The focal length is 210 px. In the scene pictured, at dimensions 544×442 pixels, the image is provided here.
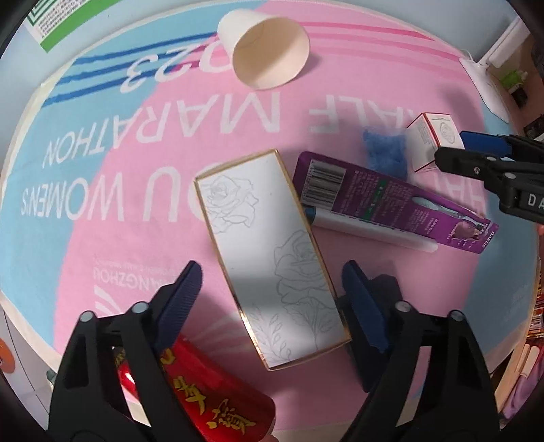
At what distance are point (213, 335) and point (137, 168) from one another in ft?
0.500

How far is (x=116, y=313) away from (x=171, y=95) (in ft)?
0.704

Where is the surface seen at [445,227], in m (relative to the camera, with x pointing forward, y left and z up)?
(0.134, -0.148, -0.013)

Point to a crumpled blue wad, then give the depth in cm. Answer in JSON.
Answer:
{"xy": [386, 151], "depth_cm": 13.8}

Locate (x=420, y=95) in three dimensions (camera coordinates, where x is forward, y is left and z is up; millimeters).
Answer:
(177, -180, 142)

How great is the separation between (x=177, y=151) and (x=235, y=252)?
112 millimetres

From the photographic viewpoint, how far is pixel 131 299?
0.443 feet

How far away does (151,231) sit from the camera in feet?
0.477

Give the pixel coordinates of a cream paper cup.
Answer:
(269, 51)

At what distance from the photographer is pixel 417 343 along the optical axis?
49mm

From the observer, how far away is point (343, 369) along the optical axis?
127mm

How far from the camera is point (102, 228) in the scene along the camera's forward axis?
145mm

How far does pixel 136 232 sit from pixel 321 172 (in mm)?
150

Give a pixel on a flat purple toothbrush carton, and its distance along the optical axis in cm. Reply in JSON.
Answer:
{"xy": [391, 201], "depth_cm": 13.3}

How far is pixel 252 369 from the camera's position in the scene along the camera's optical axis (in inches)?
5.01

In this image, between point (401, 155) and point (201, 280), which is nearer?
point (201, 280)

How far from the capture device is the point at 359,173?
0.127m

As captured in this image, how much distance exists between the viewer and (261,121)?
16.3 cm

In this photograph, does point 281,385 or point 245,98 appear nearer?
point 281,385

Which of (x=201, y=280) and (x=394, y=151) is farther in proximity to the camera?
(x=394, y=151)
